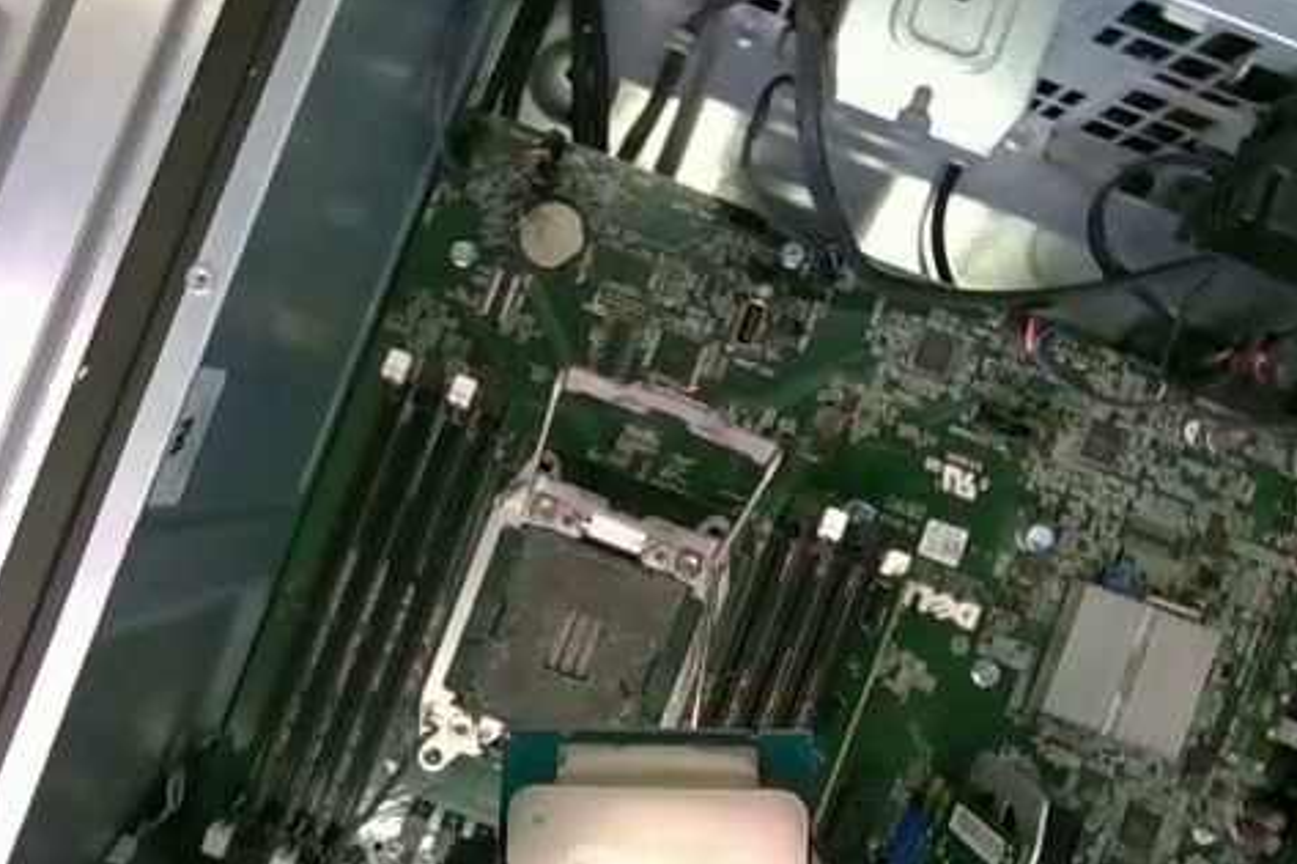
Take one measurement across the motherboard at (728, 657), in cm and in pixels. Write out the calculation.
True span ≈ 31.2 cm
Edge pixels: (308, 500), (1260, 857)
Apparent span = √((1260 - 308)² + (857 - 500)²) = 1017 px
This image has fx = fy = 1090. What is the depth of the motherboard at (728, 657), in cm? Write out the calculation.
Depth = focal length · true span / apparent span = 1090 · 31.2 / 1017 = 33.4 cm
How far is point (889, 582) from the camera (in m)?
0.320
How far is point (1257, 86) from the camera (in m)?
0.280
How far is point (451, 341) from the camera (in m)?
0.335
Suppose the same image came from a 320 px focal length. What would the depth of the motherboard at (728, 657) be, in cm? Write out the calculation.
Depth = focal length · true span / apparent span = 320 · 31.2 / 1017 = 9.8 cm
